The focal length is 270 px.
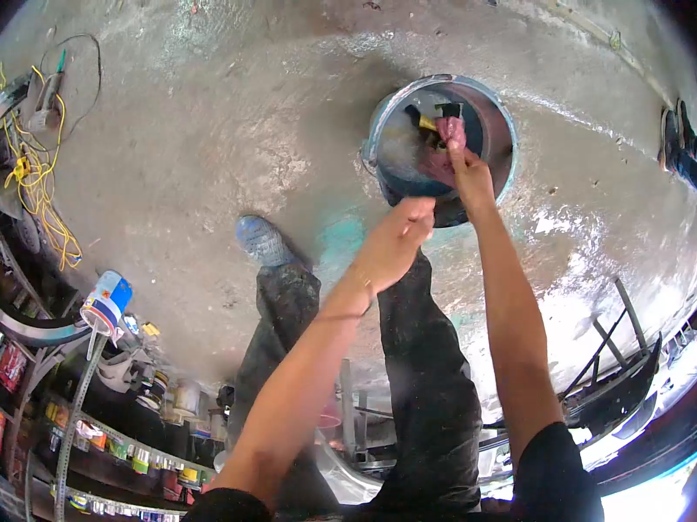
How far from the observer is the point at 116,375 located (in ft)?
3.01

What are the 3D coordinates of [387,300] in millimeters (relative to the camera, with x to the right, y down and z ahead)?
(93, 95, 638)

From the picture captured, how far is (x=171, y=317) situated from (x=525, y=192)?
148.0 cm

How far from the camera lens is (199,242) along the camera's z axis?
0.74m

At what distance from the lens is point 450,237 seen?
2.625 feet

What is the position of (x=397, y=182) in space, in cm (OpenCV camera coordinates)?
(9.7, -15.6, 51.0)

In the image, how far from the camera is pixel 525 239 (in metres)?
0.82

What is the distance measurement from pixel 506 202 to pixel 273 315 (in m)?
0.73

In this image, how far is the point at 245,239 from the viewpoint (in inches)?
27.32

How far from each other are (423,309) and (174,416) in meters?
1.81

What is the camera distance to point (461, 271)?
873 mm

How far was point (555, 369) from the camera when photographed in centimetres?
187.2

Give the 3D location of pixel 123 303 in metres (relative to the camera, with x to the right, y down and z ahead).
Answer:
(-0.915, 0.165, 0.796)

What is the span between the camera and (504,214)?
0.74 meters

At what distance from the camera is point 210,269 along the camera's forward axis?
0.81 metres
